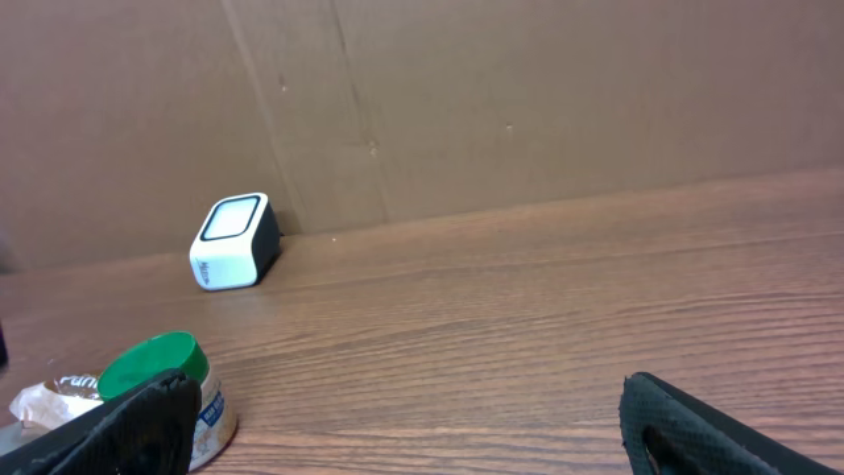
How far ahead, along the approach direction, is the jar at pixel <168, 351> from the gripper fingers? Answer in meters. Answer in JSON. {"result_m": 0.174}
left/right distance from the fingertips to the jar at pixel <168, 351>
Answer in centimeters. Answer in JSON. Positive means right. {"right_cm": -18.4}
